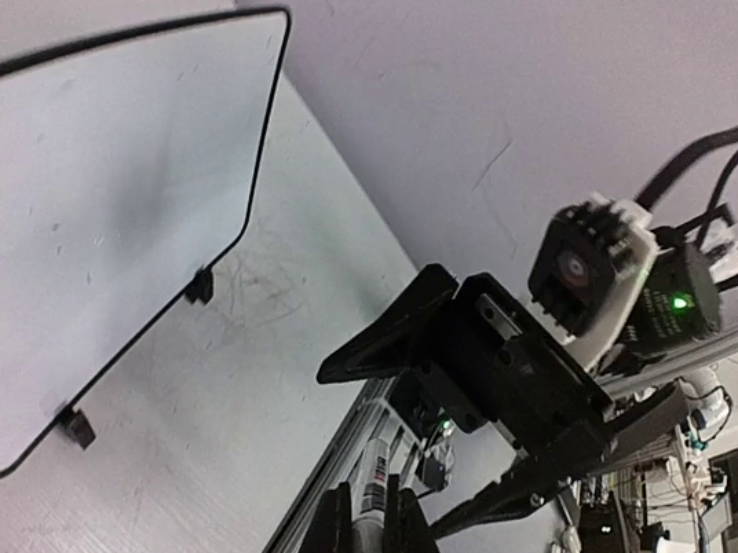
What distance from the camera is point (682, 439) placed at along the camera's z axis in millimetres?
2326

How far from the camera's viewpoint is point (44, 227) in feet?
0.56

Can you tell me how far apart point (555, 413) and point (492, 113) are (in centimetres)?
49.6

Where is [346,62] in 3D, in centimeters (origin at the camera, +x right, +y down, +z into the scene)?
(-3.3, -30.9, 63.0)

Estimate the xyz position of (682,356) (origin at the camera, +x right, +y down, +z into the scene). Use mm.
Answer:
(503, 132, 632)

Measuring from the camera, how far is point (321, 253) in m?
0.55

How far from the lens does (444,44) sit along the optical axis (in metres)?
0.58

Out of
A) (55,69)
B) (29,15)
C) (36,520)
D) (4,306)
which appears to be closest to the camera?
(55,69)

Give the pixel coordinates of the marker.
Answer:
(375, 495)

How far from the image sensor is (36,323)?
190 millimetres

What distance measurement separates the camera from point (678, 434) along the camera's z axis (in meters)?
2.33

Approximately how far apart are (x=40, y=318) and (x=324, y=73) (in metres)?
0.56

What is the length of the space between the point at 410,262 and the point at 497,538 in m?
0.43

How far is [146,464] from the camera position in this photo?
29.0 centimetres

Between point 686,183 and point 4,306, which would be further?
point 686,183

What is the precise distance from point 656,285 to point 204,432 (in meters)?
0.33

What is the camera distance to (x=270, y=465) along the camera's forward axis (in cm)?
37.4

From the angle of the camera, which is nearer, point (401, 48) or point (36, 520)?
point (36, 520)
